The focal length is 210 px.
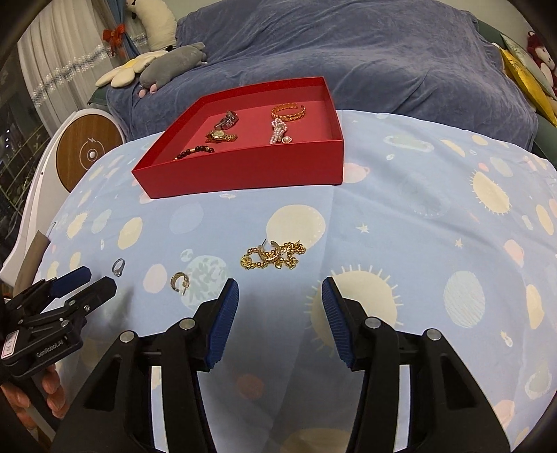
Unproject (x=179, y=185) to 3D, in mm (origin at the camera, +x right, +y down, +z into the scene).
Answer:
(-112, -46, 221)

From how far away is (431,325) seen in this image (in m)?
0.11

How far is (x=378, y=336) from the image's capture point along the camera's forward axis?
0.219 ft

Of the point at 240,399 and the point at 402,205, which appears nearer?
the point at 240,399

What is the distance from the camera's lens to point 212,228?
0.643 ft

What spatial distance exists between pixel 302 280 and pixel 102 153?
1.22 meters

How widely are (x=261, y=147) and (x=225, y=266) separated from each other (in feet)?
0.34

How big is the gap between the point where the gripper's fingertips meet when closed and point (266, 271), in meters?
0.03

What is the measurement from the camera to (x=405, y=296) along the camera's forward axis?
0.13m

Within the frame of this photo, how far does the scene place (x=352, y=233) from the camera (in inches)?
6.57

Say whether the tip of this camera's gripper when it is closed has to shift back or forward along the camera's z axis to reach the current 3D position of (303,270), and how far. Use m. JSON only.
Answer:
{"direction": "forward", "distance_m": 0.027}

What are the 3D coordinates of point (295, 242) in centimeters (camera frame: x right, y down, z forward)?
(1.3, 1.3, 17.2)

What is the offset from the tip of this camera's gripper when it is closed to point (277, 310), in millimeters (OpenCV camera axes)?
(-2, 22, 11)

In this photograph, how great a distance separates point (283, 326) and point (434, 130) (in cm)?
33.7

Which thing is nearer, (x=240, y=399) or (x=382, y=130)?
(x=240, y=399)

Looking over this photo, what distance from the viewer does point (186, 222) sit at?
0.21 m

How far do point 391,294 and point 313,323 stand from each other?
0.193 ft

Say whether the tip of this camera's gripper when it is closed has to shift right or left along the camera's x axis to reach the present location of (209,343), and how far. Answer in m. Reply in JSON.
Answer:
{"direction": "left", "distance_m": 0.027}

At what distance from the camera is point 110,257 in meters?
0.20

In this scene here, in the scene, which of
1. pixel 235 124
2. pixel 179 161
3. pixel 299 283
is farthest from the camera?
pixel 235 124

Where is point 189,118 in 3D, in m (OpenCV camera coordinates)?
(-0.157, -0.188, 0.321)

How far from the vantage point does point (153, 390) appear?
0.11 metres

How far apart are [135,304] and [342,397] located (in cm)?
18.5

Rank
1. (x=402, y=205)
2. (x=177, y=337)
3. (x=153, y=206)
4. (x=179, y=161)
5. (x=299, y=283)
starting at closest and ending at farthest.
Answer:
(x=177, y=337) < (x=299, y=283) < (x=402, y=205) < (x=179, y=161) < (x=153, y=206)

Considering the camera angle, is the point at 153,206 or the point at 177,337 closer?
the point at 177,337

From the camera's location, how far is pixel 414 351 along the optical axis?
0.06 metres
